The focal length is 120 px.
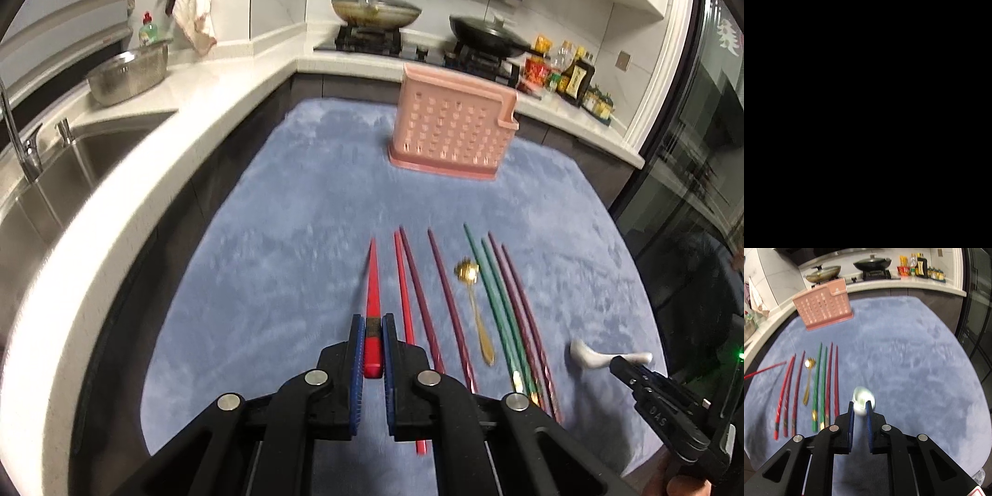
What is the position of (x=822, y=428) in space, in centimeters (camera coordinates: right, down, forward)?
(-7.2, 9.1, 16.4)

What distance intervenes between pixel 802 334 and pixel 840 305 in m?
0.183

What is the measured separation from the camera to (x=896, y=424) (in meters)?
0.160

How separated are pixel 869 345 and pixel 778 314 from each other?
0.767m

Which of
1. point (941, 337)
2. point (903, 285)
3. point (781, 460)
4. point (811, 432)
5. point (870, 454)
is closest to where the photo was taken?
point (781, 460)

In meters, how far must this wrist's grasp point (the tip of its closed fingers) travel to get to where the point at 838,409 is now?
0.075

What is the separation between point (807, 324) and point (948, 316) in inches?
39.40

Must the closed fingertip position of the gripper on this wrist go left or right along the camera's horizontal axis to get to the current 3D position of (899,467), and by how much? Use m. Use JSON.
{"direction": "right", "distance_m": 0.022}

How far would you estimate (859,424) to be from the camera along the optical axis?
6.67 inches

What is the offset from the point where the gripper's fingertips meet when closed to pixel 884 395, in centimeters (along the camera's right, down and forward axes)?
(3.6, -0.2, 6.5)

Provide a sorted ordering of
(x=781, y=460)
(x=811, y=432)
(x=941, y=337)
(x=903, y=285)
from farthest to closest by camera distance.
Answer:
(x=903, y=285), (x=941, y=337), (x=811, y=432), (x=781, y=460)

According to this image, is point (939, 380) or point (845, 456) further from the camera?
point (939, 380)

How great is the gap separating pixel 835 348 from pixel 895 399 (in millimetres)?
195

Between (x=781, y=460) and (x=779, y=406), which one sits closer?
(x=781, y=460)

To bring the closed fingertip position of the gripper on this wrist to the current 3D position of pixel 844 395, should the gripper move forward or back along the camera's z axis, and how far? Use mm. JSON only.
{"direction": "forward", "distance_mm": 77}

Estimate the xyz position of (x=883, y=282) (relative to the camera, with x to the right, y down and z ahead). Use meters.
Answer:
(0.104, -0.554, 0.577)

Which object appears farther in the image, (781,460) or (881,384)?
(881,384)

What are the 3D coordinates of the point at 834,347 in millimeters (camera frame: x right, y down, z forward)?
(-85, -64, 293)

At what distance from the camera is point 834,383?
0.736ft

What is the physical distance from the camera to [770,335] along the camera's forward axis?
0.443m

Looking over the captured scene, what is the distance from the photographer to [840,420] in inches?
3.17

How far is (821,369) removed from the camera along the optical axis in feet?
0.825

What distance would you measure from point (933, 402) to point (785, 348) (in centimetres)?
47.0

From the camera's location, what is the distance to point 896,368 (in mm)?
224

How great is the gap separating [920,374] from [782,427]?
293 millimetres

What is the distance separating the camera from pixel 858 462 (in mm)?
132

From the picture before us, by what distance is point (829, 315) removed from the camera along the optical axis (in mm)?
357
